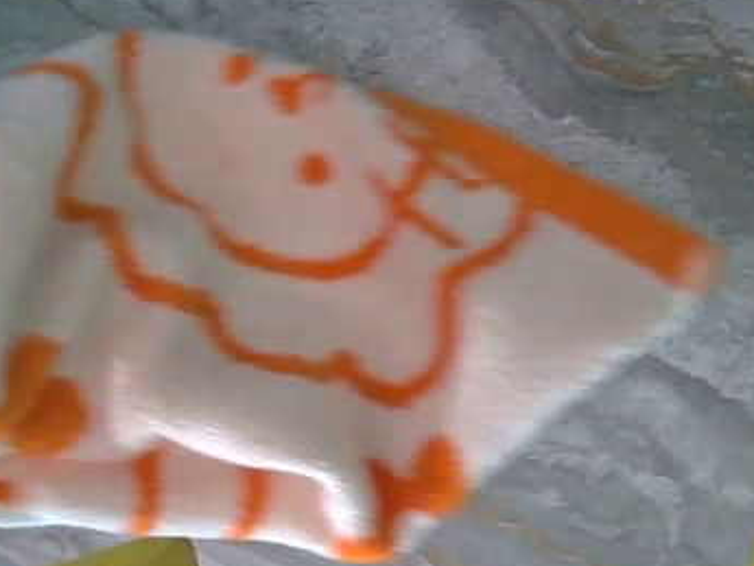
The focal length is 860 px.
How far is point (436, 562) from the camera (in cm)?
22.7
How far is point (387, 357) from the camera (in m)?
0.21
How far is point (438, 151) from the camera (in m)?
0.23
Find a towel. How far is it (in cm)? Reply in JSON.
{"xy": [189, 287], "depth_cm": 21.8}
